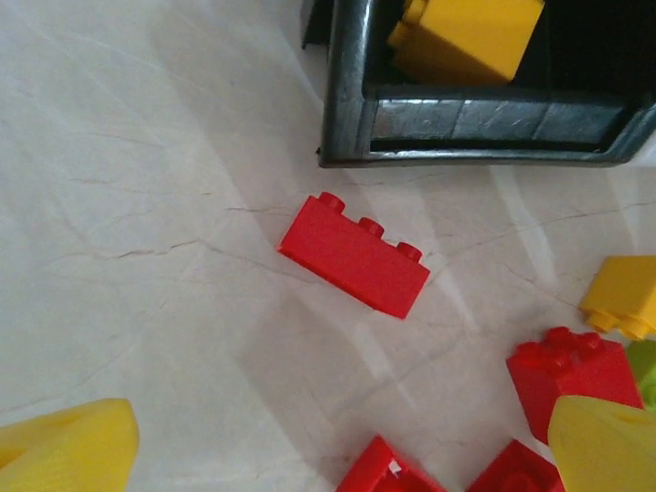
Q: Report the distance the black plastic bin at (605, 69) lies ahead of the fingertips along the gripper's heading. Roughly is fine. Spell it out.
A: Nine centimetres.
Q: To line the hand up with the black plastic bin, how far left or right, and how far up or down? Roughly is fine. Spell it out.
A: Nine centimetres right; seven centimetres up.
